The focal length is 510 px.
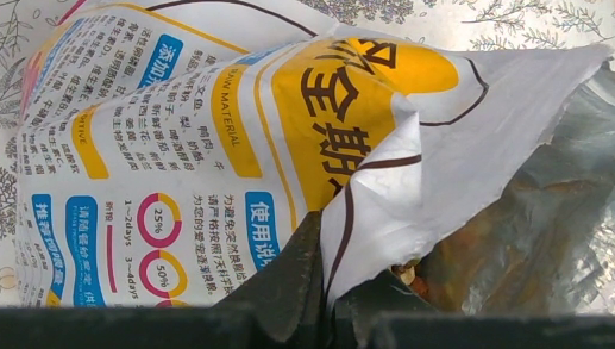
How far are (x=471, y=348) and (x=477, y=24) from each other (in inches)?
15.36

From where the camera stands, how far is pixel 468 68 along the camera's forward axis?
0.151 meters

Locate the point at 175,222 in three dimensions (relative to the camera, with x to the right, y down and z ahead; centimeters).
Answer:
(-4.6, 1.7, 18.3)

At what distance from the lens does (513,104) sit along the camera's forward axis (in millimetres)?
136

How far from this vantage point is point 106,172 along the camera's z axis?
190 millimetres

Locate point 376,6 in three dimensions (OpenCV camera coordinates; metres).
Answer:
(0.051, -0.122, 0.367)

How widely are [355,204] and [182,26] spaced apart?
0.114 meters

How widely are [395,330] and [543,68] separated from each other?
13.2 centimetres

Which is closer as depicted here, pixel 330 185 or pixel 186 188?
pixel 330 185

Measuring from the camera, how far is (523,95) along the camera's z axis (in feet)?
0.450

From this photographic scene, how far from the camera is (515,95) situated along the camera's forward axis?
13.8cm

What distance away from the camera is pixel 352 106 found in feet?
0.441

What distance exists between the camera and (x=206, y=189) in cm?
17.2

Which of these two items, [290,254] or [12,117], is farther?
[12,117]

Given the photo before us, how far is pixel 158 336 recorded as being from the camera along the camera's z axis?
0.034 metres

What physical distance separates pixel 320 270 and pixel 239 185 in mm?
72

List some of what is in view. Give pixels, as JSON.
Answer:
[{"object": "printed bag", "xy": [187, 129]}]

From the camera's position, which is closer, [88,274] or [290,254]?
[290,254]
